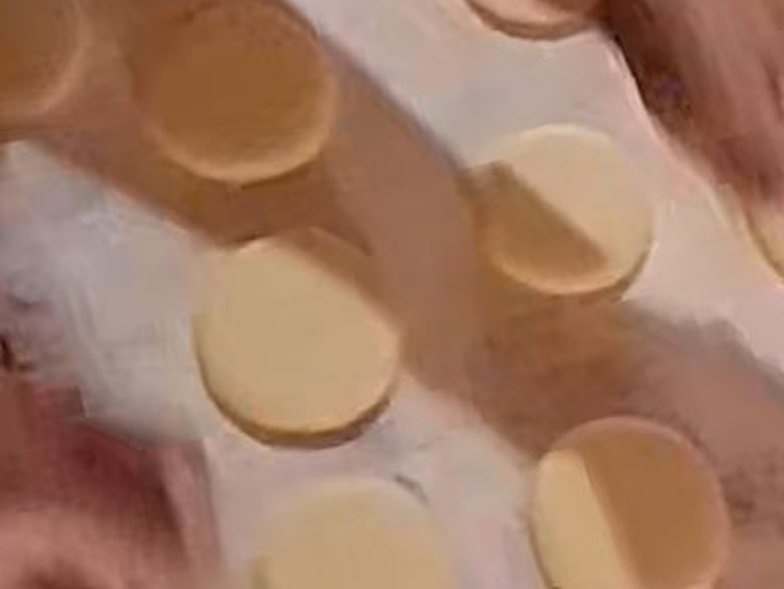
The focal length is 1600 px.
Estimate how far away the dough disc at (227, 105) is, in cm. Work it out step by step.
Edge pixels: (140, 99), (337, 98)
True span ~ 7.5 cm
Span in pixels = sqrt((337 - 140)**2 + (99 - 98)**2) = 197 px
Depth = focal length * true span / span in pixels = 1600 * 7.5 / 197 = 60.9 cm
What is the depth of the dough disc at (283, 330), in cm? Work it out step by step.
Edge pixels: (192, 345), (399, 345)
True span ~ 7.6 cm
Span in pixels = 399 - 192 = 207 px
Depth = focal length * true span / span in pixels = 1600 * 7.6 / 207 = 58.7 cm
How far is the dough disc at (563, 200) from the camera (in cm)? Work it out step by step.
Edge pixels: (476, 210), (652, 210)
True span ~ 6.7 cm
Span in pixels = 652 - 476 = 176 px
Depth = focal length * true span / span in pixels = 1600 * 6.7 / 176 = 60.9 cm
